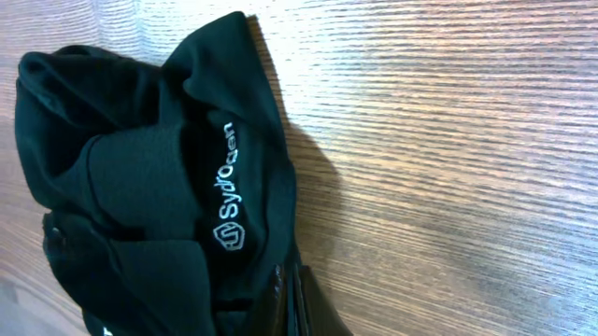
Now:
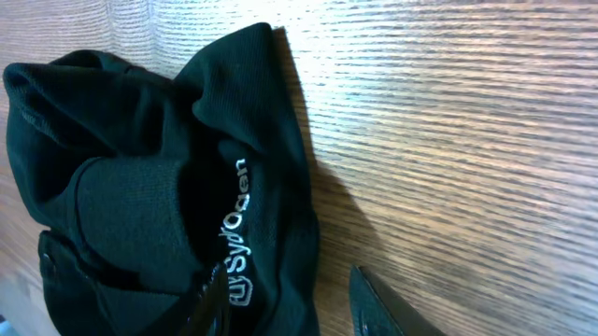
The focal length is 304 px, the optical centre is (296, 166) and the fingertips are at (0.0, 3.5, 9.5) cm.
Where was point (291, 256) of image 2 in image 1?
[274, 198]
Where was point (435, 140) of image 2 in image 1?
[378, 95]
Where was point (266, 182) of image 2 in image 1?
[251, 138]
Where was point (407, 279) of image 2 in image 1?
[369, 211]
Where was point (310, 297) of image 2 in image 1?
[292, 230]
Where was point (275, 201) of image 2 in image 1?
[258, 153]
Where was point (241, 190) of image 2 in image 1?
[230, 148]
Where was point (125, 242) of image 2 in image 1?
[136, 198]
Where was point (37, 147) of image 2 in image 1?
[46, 129]
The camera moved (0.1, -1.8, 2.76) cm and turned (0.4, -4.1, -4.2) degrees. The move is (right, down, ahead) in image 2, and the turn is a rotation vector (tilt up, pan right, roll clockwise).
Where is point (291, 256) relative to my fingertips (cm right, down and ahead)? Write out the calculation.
Match in image 1: (274, 198)
Lens distortion: small
With the camera's turn undone = (274, 198) rotated by (-0.4, 4.1, 4.2) degrees = (293, 199)
Parallax in y = 199 - 256 = -57 px
Pixels from centre = 199 - 166 = 33 px
Depth = (focal length × move down - pixels from centre × move ahead) / parallax = (304 × (-1.8) - 33 × 2.76) / (-57) = (-547.2 - 91.08) / (-57) = -638.28 / (-57) = 11.2 cm
Right of the camera = (x - centre x) × depth / focal length = (291 - 296) × 11.2 / 304 = -0.2 cm
Down from the camera = (y - centre y) × depth / focal length = (256 - 166) × 11.2 / 304 = 3.3 cm
Offset = (right, down, depth) - fingertips = (-0.2, 3.3, 11.2) - (0.0, 3.5, 9.5) = (-0.2, -0.2, 1.7) cm
Between the fingers? no
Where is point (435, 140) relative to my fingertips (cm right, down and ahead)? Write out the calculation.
Match in image 1: (378, 95)
Lens distortion: small
With the camera's turn undone = (378, 95) rotated by (-0.4, 4.1, 4.2) degrees = (407, 103)
Parallax in y = 103 - 140 = -37 px
Pixels from centre = 103 - 166 = -63 px
Depth = (focal length × move down - pixels from centre × move ahead) / parallax = (304 × (-1.8) - (-63) × 2.76) / (-37) = (-547.2 - (-173.88)) / (-37) = -373.32 / (-37) = 10.1 cm
Right of the camera = (x - centre x) × depth / focal length = (435 - 296) × 10.1 / 304 = 4.6 cm
Down from the camera = (y - centre y) × depth / focal length = (140 - 166) × 10.1 / 304 = -0.9 cm
Offset = (right, down, depth) - fingertips = (4.6, -0.9, 10.1) - (0.0, 3.5, 9.5) = (4.6, -4.4, 0.6) cm
Between the fingers? no
